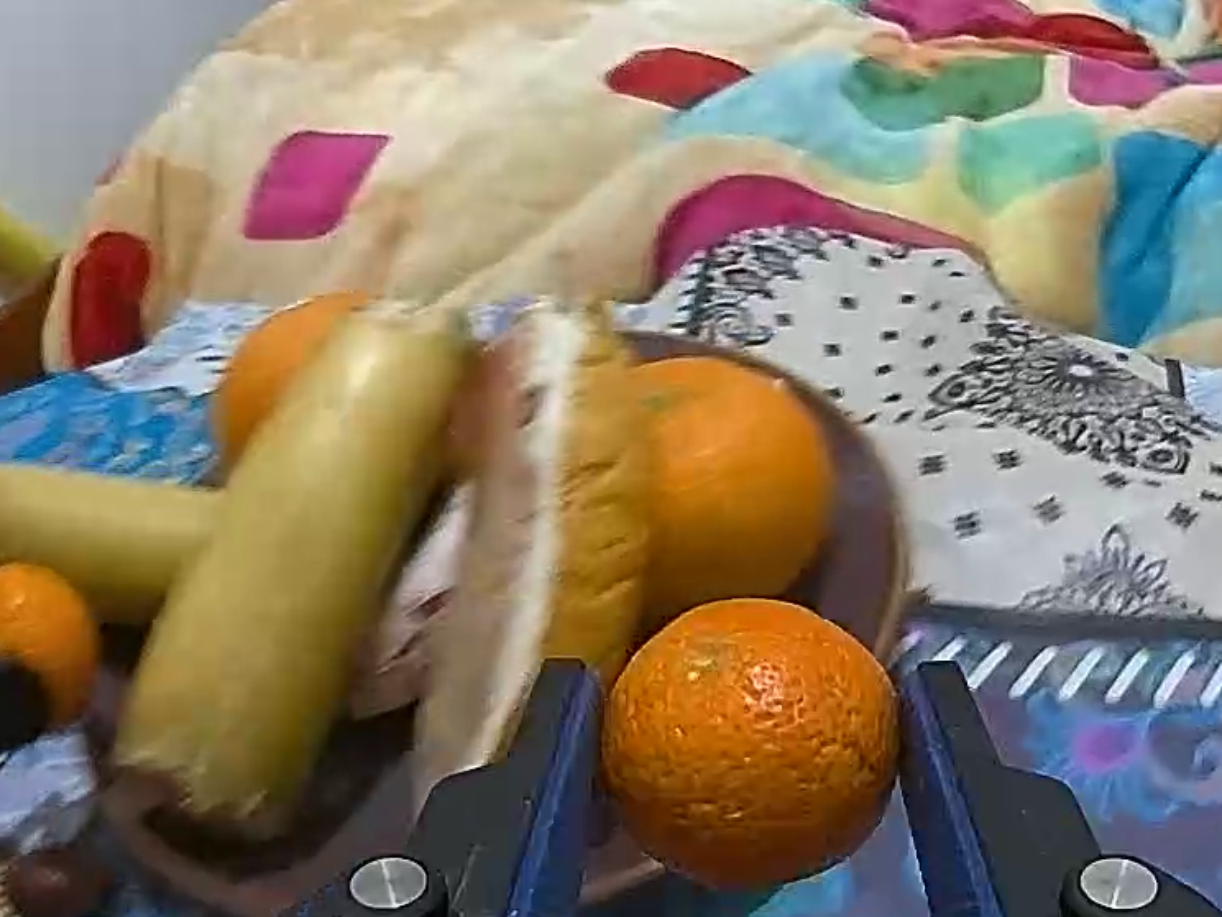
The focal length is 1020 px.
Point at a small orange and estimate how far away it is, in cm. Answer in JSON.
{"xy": [748, 748], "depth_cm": 10.6}
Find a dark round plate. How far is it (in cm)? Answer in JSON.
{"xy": [355, 814], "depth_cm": 17.8}
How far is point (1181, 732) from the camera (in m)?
0.18
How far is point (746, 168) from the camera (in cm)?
43.2
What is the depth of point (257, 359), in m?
0.23
